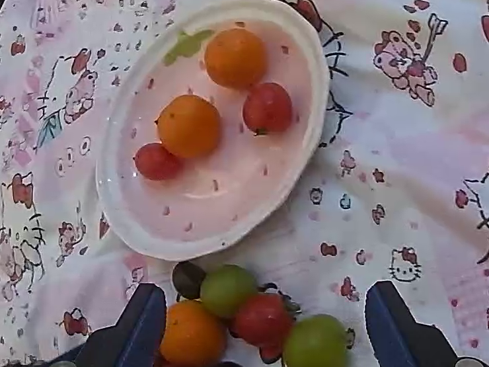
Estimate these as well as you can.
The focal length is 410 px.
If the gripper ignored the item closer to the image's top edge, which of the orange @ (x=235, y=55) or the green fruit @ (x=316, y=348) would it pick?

the green fruit

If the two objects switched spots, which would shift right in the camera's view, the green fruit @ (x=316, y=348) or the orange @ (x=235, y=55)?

the orange

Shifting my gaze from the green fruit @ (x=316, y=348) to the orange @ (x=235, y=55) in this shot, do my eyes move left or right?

left

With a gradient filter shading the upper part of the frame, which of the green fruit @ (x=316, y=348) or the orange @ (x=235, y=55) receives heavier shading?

the orange

